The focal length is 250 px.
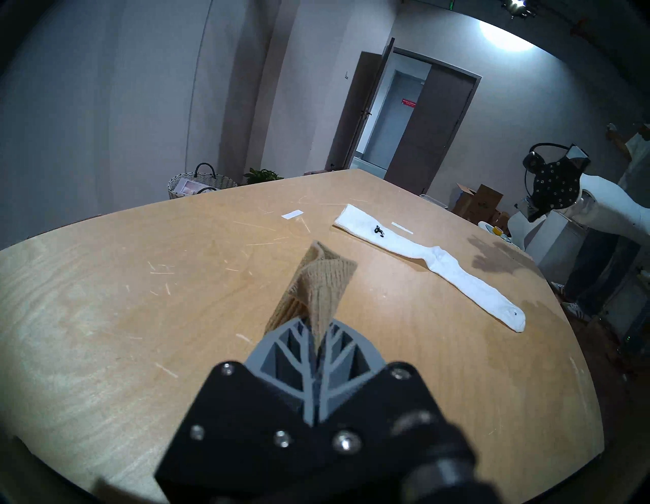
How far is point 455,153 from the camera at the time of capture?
148.32 inches

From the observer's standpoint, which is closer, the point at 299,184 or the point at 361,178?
the point at 299,184

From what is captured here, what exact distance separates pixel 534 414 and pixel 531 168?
0.41 m

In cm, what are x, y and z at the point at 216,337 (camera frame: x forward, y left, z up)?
(16.1, 7.0, -5.9)

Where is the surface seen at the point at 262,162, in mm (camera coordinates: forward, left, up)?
(2271, 537, 824)

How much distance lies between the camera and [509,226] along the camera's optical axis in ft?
7.69

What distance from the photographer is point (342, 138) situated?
403.7 cm

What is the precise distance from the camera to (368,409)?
58 millimetres

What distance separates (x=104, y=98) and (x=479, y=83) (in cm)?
450.8

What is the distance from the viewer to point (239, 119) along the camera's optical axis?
1.99 meters

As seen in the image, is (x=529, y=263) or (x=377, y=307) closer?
(x=377, y=307)

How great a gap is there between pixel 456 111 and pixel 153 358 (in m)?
4.72

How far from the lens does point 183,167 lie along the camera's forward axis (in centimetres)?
156.7

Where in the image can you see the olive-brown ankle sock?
[318, 285]

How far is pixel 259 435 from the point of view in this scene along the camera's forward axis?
0.166 feet

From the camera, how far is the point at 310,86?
7.537 feet

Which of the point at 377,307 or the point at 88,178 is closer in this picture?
the point at 377,307

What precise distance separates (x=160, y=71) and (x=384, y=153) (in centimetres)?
492.4

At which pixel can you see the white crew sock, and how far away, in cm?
(453,271), 36.1 cm
